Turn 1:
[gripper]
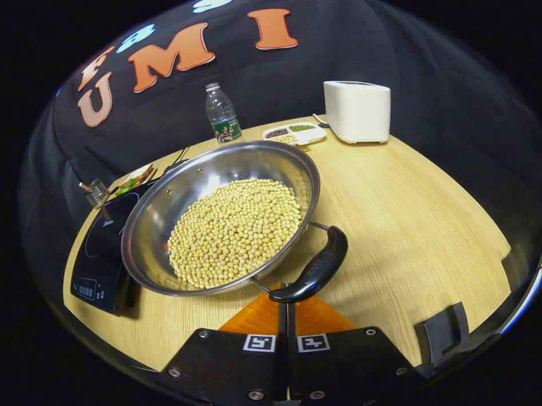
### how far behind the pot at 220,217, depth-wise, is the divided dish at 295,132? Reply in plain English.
Roughly 18.7 cm farther from the camera.

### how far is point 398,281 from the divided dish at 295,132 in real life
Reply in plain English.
Roughly 42.3 cm in a straight line.

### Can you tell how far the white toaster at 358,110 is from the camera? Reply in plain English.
The camera is 29.2 cm from the white toaster at 358,110.

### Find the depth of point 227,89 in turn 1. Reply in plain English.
54.5 cm, roughly.

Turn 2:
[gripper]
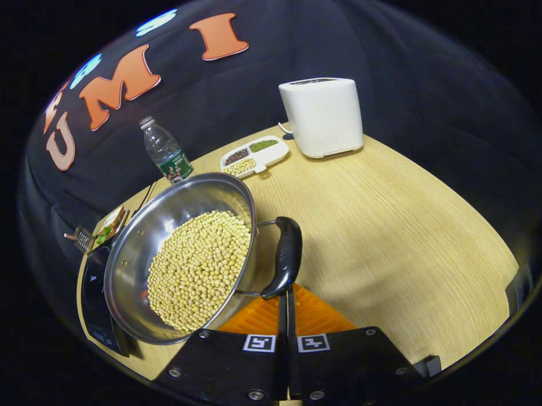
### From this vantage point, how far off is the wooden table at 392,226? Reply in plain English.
That's 17.1 cm.

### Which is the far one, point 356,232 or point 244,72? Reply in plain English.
I'd go with point 244,72.

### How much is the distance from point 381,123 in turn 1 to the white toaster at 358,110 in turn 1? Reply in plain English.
They're about 6.1 cm apart.

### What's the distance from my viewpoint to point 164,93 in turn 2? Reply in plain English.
Around 42.7 cm.

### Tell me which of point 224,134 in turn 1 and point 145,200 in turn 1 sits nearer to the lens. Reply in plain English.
Looks like point 145,200 in turn 1.

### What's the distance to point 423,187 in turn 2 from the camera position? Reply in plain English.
Close to 18.9 cm.

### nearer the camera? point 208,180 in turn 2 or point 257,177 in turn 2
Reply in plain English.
Point 208,180 in turn 2 is in front.

